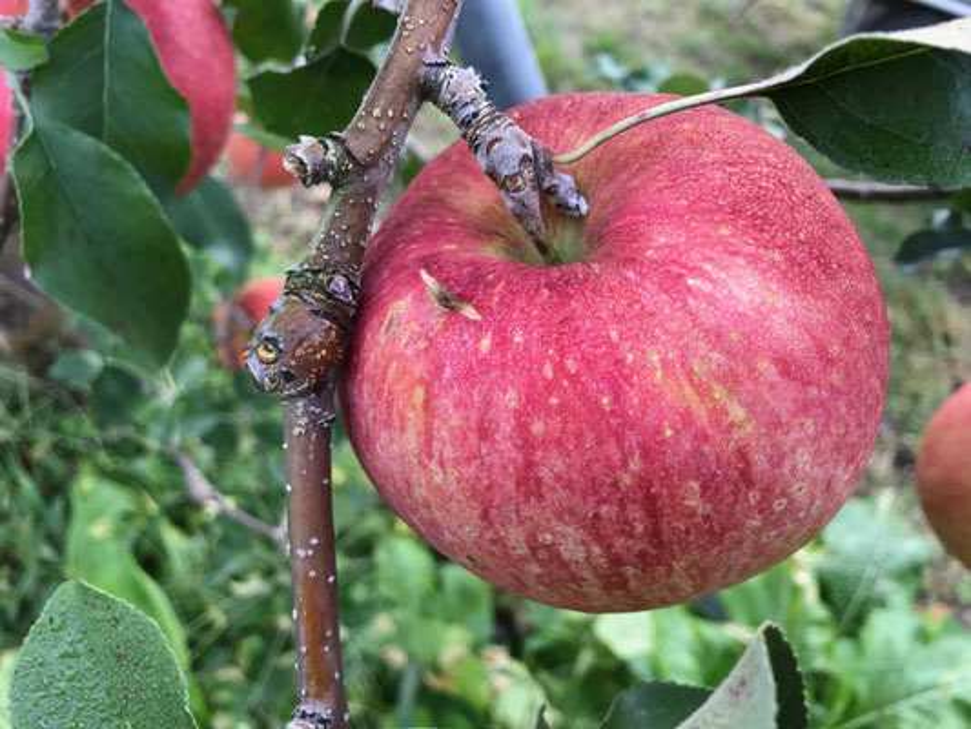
distance from the branch node at [319, 161] to the red apple at [620, 361]: 53 mm
range to the green leaf at [868, 106]: 221 mm
the apple stem at [503, 152] distance to camera: 214 mm
the dark green leaf at [101, 237] distance from viewpoint: 272 mm
